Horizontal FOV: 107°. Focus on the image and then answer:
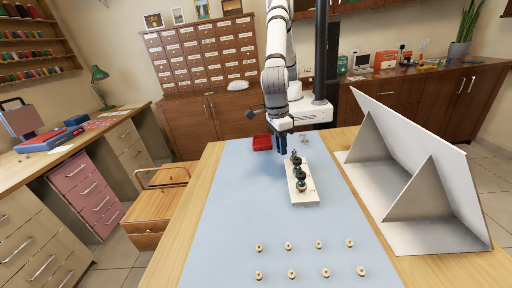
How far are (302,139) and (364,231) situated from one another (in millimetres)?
485

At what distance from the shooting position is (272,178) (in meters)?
0.677

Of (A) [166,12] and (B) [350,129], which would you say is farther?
(A) [166,12]

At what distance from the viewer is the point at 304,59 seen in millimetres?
2006

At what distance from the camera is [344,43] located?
192.3 centimetres

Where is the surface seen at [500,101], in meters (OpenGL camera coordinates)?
(2.188, 0.380, -1.694)

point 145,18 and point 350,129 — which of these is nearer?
point 350,129

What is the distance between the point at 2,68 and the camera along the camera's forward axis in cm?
141.0

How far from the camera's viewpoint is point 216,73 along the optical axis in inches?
73.19

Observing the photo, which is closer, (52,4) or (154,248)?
(154,248)

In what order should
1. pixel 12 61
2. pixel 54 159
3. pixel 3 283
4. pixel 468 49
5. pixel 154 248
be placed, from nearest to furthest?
pixel 154 248 → pixel 3 283 → pixel 54 159 → pixel 12 61 → pixel 468 49

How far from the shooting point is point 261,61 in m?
2.026

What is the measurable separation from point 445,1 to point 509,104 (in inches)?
42.12

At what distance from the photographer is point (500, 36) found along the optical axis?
1643 millimetres

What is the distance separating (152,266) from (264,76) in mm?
560

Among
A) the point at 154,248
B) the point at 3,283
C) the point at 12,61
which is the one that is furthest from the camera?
the point at 12,61

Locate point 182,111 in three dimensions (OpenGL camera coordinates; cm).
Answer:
(-71.9, 31.8, -185.1)

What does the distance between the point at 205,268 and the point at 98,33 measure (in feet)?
8.331

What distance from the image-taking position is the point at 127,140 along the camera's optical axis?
175.3 centimetres

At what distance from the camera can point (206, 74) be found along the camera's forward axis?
186.6 centimetres

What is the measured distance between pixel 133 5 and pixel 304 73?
1.760 m

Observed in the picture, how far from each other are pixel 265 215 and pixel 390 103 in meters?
1.754

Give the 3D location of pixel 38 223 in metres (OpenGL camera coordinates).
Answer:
(-1.203, -0.440, -1.047)
